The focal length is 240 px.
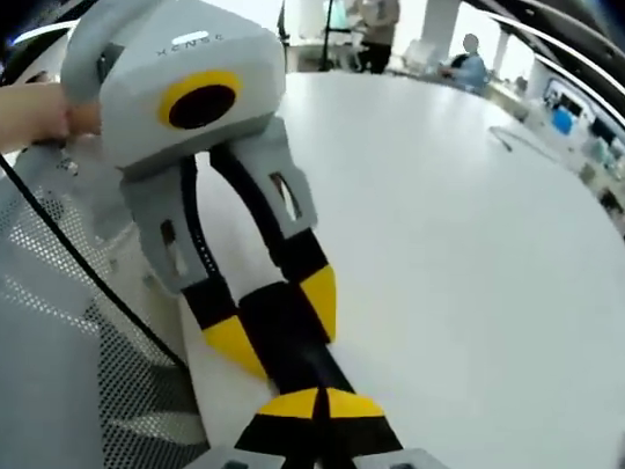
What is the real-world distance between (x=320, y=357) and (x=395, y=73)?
2.915 meters

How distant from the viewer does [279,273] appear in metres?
0.172

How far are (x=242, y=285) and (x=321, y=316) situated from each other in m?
0.068

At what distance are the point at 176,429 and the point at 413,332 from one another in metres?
0.174

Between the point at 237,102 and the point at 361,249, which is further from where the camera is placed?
the point at 361,249

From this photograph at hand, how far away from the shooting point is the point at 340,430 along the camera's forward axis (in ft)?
0.189

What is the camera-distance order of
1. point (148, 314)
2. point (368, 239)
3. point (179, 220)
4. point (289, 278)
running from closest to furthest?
point (179, 220), point (289, 278), point (148, 314), point (368, 239)

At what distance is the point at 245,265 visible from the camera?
17.6 centimetres

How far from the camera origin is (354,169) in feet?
0.858

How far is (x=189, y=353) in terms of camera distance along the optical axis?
129mm

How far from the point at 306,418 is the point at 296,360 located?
49 mm

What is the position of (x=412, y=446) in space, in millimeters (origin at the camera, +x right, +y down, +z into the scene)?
(60, 125, 95)

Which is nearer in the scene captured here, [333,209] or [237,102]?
[237,102]

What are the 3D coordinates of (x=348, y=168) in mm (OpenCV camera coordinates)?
(40, -74, 262)

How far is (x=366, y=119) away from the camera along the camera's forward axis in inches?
14.22

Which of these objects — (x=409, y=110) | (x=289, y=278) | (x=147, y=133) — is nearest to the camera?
(x=147, y=133)

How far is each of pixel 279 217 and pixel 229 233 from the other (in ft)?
0.316

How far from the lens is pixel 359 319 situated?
0.152 metres

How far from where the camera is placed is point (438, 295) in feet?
0.539

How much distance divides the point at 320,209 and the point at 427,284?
0.367 feet

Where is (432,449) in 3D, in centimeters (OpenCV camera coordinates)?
(7.5, 13.0, 9.2)

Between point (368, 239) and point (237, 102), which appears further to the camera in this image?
point (368, 239)

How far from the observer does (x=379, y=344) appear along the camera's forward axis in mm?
141
